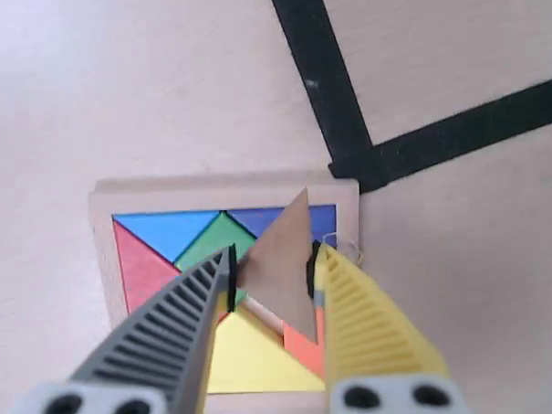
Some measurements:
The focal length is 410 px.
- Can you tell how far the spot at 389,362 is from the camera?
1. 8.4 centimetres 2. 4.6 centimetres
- 1. 8.4 centimetres
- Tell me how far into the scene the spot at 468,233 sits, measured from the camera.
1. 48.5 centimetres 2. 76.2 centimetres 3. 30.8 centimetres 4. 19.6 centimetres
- 4. 19.6 centimetres
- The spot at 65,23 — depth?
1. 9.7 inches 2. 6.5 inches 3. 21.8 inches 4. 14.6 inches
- 2. 6.5 inches
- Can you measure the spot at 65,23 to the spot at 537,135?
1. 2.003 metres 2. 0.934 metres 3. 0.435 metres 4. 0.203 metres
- 4. 0.203 metres
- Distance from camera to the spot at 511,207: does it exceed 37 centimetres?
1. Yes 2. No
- 2. No
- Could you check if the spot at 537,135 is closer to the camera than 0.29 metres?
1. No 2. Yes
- 2. Yes
